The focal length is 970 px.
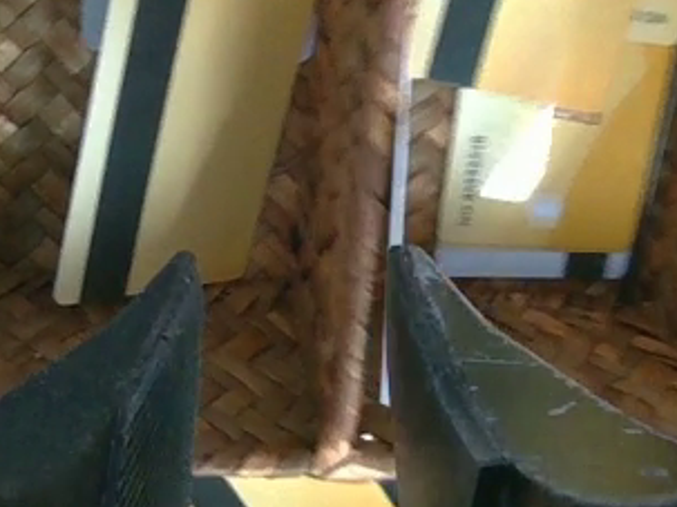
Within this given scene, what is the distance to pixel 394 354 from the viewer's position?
128 millimetres

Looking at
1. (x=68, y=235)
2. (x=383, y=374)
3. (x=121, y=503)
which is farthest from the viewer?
(x=68, y=235)

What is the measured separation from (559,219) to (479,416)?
18.2 cm

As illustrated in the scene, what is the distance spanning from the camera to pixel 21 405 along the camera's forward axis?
0.088 metres

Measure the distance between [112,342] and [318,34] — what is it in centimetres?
13.7

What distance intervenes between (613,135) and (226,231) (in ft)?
0.338

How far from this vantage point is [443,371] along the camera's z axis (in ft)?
0.321

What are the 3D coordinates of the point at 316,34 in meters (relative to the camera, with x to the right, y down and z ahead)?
(-0.005, -0.052, 0.227)

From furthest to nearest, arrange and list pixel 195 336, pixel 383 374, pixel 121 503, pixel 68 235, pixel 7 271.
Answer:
pixel 7 271
pixel 68 235
pixel 383 374
pixel 195 336
pixel 121 503

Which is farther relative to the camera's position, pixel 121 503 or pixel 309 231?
pixel 309 231

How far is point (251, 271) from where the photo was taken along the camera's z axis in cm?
25.3

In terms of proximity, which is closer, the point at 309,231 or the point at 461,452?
the point at 461,452

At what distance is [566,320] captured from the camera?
25.7cm

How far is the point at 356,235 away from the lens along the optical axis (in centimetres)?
17.2

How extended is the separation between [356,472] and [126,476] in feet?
0.388

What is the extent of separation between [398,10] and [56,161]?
0.374 feet

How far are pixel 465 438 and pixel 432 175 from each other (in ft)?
0.575

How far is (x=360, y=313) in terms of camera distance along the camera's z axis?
175 millimetres

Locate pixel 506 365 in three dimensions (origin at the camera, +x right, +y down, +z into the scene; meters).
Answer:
(0.017, 0.011, 0.100)

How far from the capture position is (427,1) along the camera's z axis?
0.227 meters

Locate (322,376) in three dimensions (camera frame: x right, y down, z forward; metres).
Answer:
(-0.003, 0.025, 0.201)

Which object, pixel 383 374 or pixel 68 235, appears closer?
pixel 383 374

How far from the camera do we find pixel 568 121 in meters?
0.248
